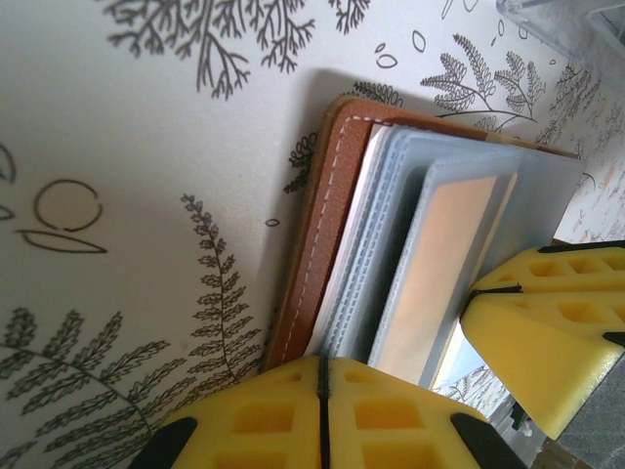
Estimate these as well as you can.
- What left-right and up-down translation of the end effector aligns it with the stitched brown cover at column 350, row 119, leaving depth alone?
- Right 0.4 centimeters, up 6.1 centimeters
